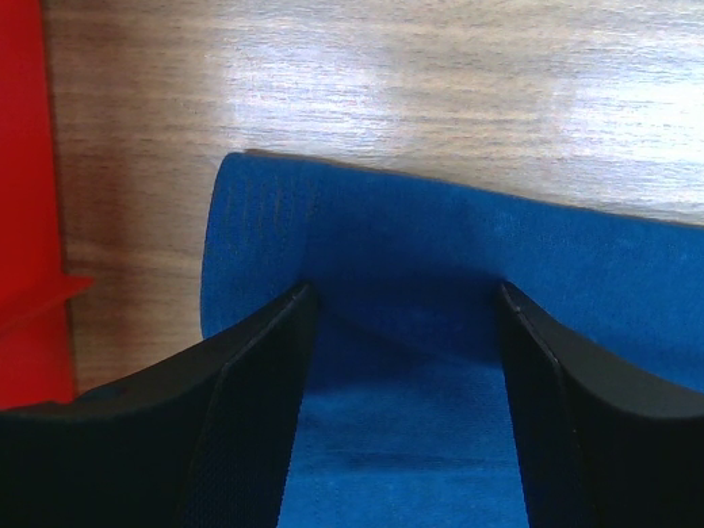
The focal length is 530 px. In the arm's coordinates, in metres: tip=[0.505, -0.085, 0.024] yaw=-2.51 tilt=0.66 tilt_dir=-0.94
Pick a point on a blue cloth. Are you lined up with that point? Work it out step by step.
Blue cloth: at (404, 459)
Where the gripper would land if lowered vertically: (402, 294)
Error right in the image ≈ 0.000 m
Error up in the image ≈ -0.058 m
Image right, in the arm's axes = (cos(yaw), sin(yaw)) = (cos(-2.51), sin(-2.51)) = (-0.807, -0.590)
Image up, in the arm's axes = (-sin(yaw), cos(yaw)) = (0.590, -0.807)
Move = error right · image right + error up · image up = 0.000 · (-0.807, -0.590) + (-0.058) · (0.590, -0.807) = (-0.034, 0.047) m
Goal = tip + move = (0.505, -0.085) + (-0.034, 0.047) = (0.471, -0.038) m
Distance to move = √((-0.034)² + 0.047²) = 0.058 m
Lined up (within 0.02 m)? 0.058 ≥ 0.02, so no
